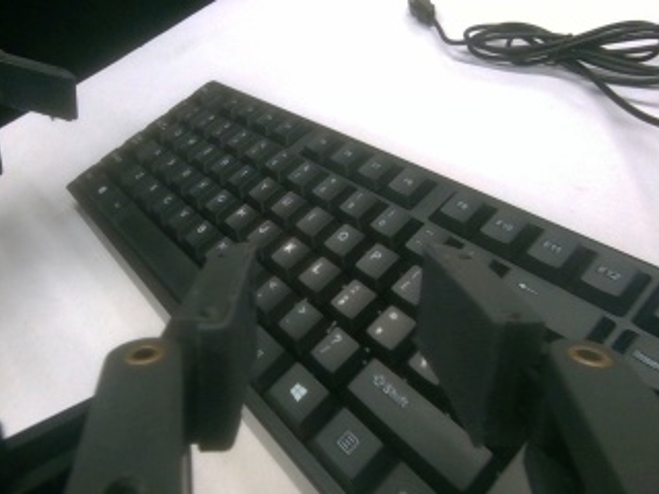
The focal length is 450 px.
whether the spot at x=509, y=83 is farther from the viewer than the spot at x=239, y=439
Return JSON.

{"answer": true}

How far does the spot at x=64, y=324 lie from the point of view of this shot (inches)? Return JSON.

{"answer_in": 8.8}

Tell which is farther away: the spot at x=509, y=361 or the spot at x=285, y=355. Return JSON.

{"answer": "spot at x=285, y=355"}

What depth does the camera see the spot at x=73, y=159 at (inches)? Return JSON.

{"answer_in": 13.0}

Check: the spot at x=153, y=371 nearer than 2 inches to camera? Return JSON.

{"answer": false}

